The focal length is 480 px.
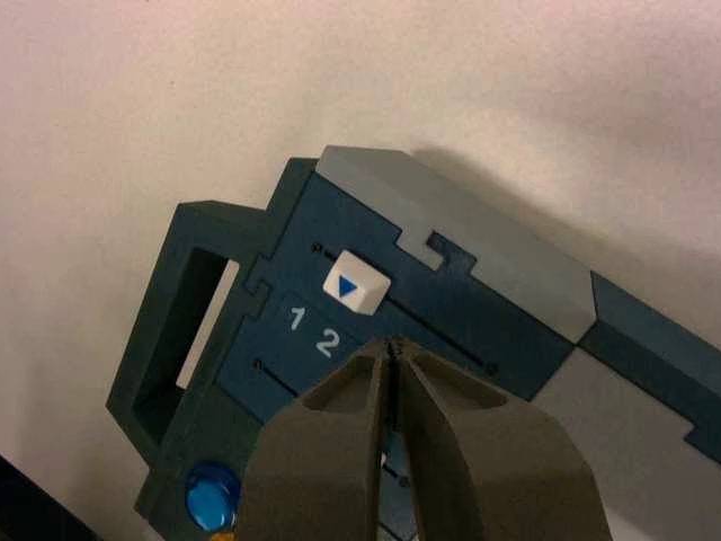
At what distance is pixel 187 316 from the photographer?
21.8cm

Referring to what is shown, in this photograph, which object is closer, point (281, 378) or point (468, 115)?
point (281, 378)

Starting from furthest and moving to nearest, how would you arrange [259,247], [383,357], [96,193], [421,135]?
[96,193], [421,135], [259,247], [383,357]

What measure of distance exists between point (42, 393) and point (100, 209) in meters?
0.186

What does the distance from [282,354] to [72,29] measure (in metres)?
0.282

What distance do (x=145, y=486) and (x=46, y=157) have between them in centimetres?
25.3

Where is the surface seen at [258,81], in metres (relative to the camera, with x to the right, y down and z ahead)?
(-0.057, -0.105, 0.265)

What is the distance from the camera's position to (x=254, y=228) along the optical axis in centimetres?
18.0

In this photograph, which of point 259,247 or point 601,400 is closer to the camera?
point 601,400

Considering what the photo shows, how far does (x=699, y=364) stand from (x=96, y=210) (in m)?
0.354

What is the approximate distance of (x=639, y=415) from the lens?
0.448ft

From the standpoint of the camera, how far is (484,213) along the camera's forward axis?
18.1 centimetres

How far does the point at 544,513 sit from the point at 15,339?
1.529ft

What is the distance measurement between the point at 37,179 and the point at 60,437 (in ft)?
0.711

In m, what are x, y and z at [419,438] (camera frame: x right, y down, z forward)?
(0.013, 0.037, 0.105)

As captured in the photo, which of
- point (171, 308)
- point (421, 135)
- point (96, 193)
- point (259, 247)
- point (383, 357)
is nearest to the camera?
point (383, 357)

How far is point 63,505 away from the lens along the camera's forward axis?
426mm

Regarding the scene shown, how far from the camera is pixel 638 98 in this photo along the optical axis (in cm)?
19.5

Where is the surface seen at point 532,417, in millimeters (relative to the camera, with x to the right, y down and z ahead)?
(30, 25, 83)

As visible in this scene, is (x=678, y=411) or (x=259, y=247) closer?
(x=678, y=411)

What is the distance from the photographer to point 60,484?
418 millimetres

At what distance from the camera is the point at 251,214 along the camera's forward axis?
19.5cm

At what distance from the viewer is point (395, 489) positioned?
174 millimetres
